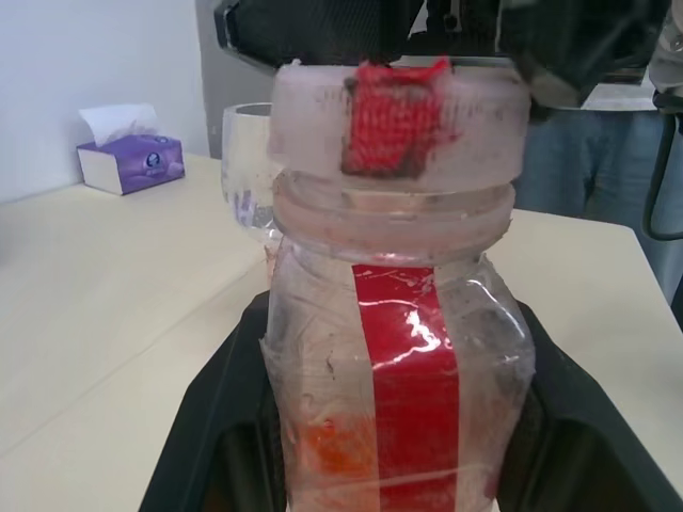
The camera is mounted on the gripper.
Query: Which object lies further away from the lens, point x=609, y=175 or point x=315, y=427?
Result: Point x=609, y=175
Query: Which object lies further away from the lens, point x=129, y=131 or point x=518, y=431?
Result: Point x=129, y=131
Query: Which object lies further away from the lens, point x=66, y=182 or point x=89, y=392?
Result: Point x=66, y=182
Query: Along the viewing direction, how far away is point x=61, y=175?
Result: 603 mm
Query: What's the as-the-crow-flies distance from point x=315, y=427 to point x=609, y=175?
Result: 919 mm
